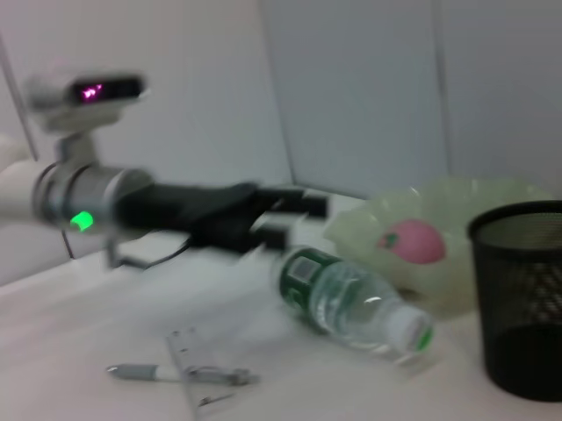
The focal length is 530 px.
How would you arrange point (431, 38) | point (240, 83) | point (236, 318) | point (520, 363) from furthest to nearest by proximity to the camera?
point (240, 83)
point (431, 38)
point (236, 318)
point (520, 363)

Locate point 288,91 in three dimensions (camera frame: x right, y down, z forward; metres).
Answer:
(0.003, -0.206, 0.912)

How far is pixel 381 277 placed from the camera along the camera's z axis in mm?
433

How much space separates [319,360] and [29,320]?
0.389m

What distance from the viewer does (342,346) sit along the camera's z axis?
17.41 inches

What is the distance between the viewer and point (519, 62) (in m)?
0.515

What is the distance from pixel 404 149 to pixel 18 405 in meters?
0.519

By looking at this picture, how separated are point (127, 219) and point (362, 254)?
20.9cm

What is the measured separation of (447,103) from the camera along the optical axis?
2.005 feet

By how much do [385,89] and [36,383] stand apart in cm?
52.0

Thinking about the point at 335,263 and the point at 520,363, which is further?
the point at 335,263

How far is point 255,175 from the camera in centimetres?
96.1

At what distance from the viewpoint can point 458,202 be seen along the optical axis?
591 millimetres

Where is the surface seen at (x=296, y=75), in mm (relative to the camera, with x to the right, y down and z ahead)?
(16, -223, 873)

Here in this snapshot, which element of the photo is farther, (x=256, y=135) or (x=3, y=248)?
(x=256, y=135)

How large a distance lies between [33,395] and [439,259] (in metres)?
0.382

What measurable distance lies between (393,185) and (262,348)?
0.366 metres

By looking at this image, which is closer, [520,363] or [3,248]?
[520,363]

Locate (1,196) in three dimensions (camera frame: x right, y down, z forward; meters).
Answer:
(-0.248, -0.014, 0.467)

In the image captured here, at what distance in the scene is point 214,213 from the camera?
0.388 meters

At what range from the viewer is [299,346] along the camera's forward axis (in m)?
0.456

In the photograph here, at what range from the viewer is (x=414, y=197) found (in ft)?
1.974

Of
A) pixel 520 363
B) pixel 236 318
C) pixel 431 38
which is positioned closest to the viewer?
pixel 520 363
